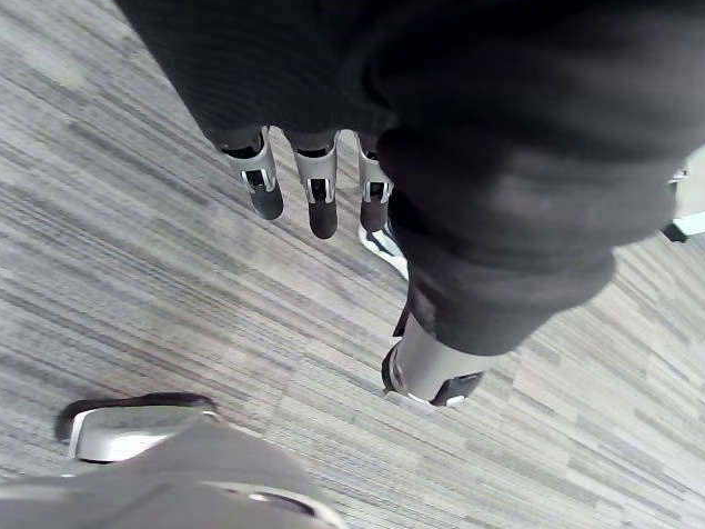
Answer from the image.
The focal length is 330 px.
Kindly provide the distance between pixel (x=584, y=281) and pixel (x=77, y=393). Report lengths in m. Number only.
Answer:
0.641
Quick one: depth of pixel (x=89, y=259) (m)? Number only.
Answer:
0.518
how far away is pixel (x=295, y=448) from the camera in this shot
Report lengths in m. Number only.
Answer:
0.591
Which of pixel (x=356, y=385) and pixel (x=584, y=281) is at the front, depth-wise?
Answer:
pixel (x=584, y=281)
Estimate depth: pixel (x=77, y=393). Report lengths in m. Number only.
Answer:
0.488
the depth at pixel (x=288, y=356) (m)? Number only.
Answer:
0.606
